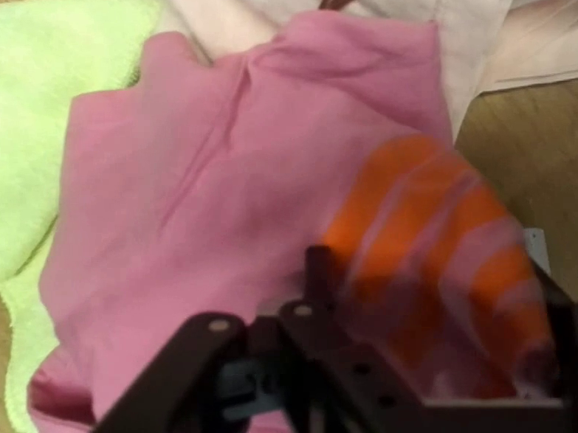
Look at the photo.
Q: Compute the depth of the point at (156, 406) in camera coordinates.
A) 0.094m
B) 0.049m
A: A)
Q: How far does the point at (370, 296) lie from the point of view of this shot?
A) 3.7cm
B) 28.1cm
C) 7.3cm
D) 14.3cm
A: D)
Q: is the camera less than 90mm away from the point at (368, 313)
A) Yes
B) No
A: B)
